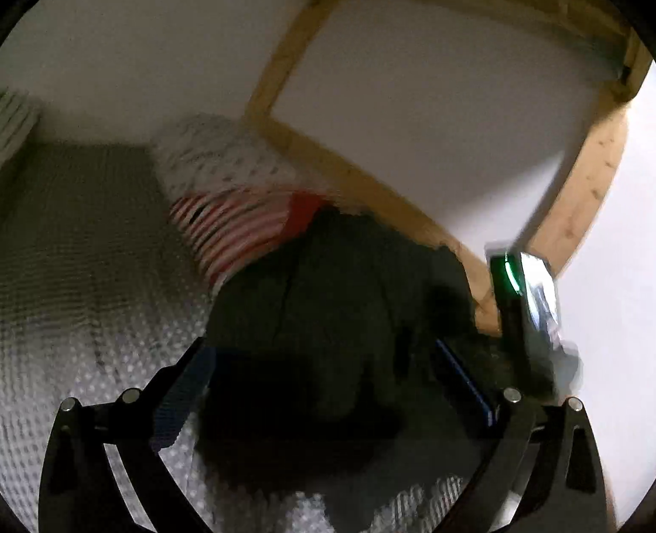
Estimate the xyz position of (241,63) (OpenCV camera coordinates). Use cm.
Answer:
(-33.6, -80.1, 76.2)

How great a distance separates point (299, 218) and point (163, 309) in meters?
0.280

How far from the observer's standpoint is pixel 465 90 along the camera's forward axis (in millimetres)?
447

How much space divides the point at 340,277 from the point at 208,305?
250 millimetres

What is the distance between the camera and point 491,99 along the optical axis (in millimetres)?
412

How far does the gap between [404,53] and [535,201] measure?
0.517 metres

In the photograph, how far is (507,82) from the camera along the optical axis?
0.377 meters

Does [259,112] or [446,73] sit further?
[259,112]

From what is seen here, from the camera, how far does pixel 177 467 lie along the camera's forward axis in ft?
0.495

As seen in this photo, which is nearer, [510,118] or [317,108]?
[510,118]

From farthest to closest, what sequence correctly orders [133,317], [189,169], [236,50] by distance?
[236,50] → [189,169] → [133,317]

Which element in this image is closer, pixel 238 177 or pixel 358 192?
pixel 238 177

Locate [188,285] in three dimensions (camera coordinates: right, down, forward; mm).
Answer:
(-212, 28, 359)

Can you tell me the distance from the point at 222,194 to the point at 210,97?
2.149ft

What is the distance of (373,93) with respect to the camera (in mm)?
593

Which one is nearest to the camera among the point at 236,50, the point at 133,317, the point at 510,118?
the point at 133,317

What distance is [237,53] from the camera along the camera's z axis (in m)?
0.721

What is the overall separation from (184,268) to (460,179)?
0.549 metres

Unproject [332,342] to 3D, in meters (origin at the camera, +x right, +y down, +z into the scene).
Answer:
(0.003, 0.047, 0.159)

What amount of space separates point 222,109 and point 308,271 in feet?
3.262

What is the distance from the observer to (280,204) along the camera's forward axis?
0.481 m

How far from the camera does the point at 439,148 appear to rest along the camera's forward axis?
50.0 cm

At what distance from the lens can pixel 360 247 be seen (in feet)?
0.676
